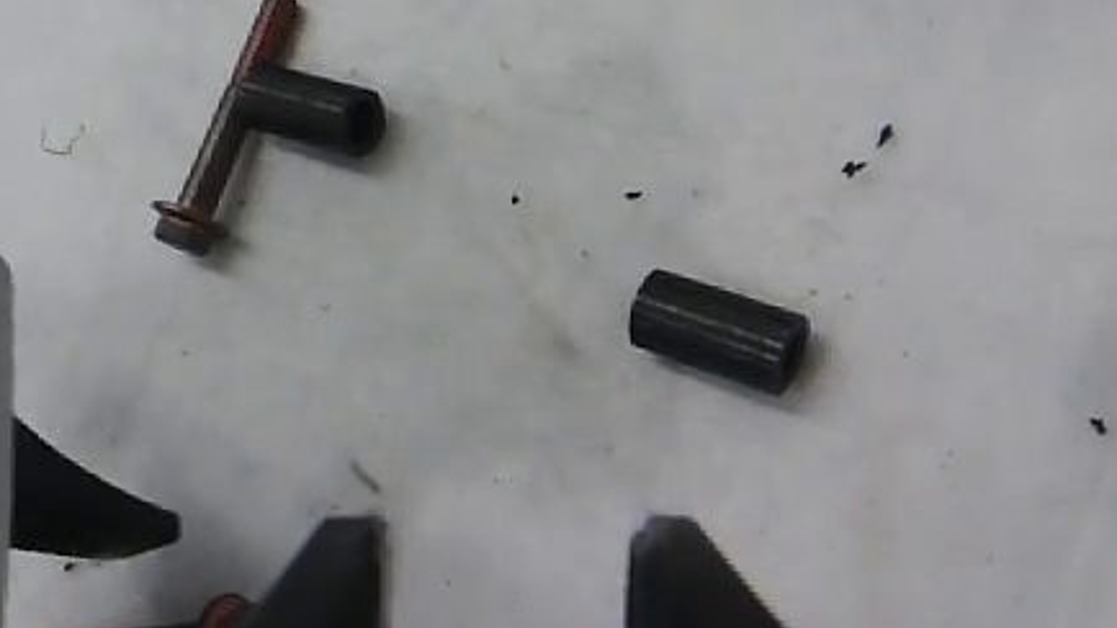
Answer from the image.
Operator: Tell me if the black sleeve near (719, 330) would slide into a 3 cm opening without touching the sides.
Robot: yes
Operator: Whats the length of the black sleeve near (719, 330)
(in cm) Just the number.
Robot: 3.8
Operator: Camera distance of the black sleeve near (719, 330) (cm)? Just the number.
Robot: 26.0
